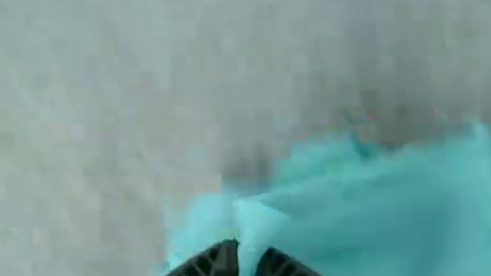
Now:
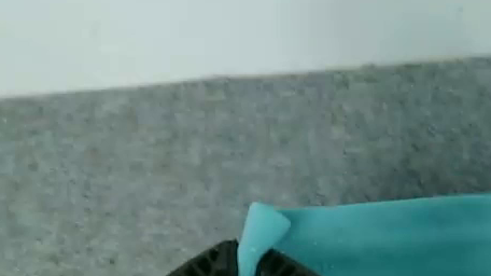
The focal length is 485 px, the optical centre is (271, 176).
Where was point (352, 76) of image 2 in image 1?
out of view
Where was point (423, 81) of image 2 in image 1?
out of view
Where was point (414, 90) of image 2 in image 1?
out of view
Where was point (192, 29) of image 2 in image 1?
out of view
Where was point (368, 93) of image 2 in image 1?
out of view
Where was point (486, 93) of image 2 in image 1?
out of view
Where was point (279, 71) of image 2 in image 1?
out of view
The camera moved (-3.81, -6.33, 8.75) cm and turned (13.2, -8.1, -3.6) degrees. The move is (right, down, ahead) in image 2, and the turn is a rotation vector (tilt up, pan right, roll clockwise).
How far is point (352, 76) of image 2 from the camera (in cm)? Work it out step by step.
Match in image 1: out of view, so can't triangulate
Estimated depth ≈ 33.8 cm
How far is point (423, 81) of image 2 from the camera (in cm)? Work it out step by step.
Match in image 1: out of view, so can't triangulate
Estimated depth ≈ 32.9 cm
